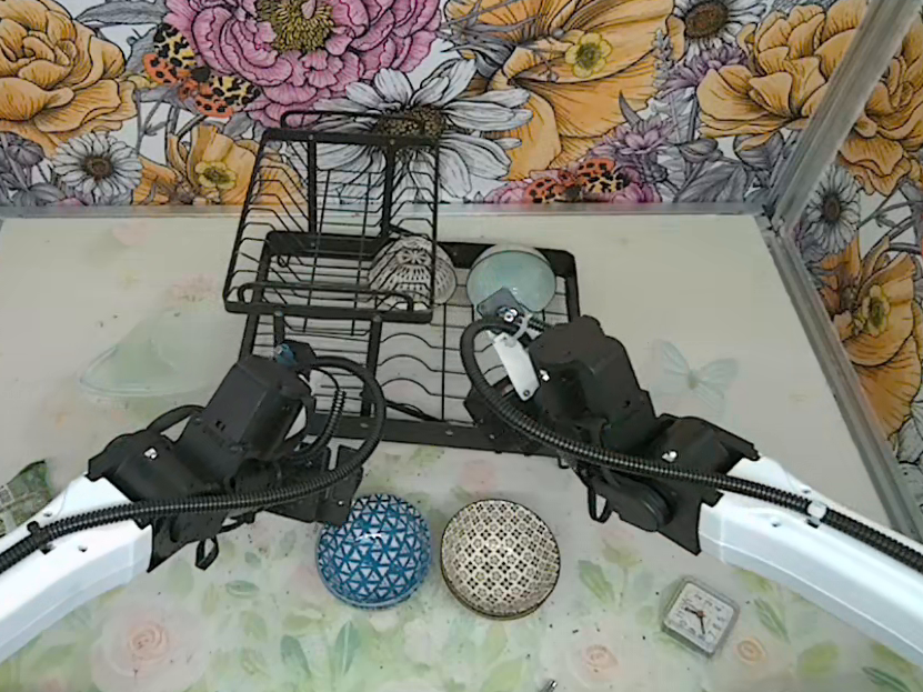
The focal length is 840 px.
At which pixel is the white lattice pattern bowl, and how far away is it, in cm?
(429, 276), 83.5 cm
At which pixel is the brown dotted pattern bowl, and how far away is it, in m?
(501, 559), 0.876 m
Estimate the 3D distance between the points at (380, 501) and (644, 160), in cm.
66.7
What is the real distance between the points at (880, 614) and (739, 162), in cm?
87.6
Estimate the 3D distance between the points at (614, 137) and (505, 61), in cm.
21.2
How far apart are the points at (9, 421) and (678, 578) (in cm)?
77.9
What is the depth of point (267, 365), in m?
0.642
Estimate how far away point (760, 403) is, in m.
1.032
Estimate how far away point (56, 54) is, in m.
1.075
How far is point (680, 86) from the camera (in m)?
1.123
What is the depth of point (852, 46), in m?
1.067
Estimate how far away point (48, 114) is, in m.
1.150
